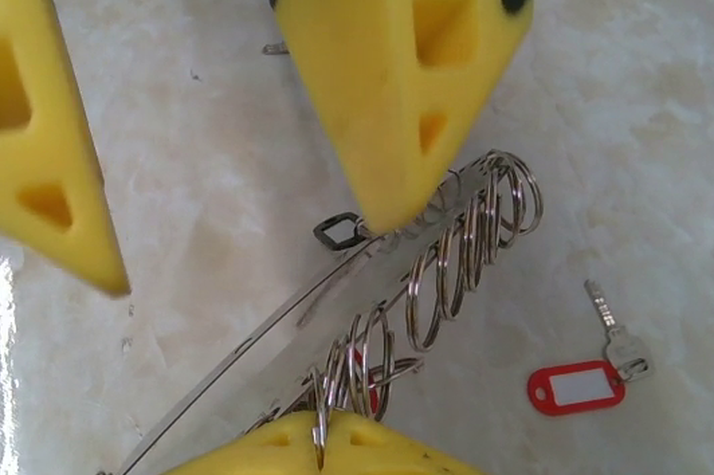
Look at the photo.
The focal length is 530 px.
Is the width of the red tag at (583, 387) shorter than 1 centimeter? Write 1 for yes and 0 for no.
0
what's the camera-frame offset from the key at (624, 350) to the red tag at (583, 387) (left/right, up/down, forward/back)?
left: 2.7 centimeters, down: 1.5 centimeters, back: 1.3 centimeters
